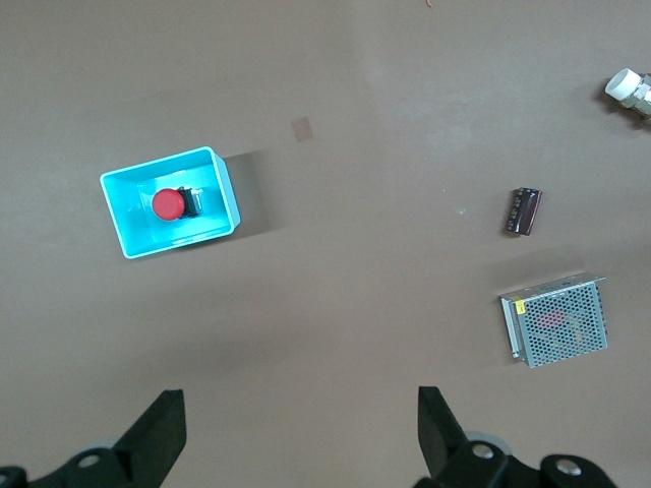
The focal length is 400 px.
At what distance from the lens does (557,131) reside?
1.739 ft

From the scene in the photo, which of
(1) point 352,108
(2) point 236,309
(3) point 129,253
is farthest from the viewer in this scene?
(2) point 236,309

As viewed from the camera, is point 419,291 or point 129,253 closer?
point 129,253

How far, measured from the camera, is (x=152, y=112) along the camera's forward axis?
1.749ft

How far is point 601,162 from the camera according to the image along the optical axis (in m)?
0.535

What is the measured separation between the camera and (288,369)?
1.899 feet

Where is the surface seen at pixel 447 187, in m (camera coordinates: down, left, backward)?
(-0.084, -0.163, -0.542)

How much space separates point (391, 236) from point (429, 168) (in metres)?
0.107

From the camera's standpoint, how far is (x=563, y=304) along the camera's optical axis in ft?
1.719

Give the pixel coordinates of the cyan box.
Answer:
(220,188)

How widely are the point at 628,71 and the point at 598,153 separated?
0.334 feet

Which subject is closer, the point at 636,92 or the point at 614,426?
the point at 636,92

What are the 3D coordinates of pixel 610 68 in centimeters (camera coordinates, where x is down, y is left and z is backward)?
(-23.9, -37.4, -51.9)

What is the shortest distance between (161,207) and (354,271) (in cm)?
26.6

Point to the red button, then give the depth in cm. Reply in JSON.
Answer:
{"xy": [168, 202], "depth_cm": 47.0}

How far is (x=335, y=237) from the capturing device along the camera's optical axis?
55.2 cm

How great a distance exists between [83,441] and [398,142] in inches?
25.40

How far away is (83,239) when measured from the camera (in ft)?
1.826

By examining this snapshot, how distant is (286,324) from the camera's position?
570mm
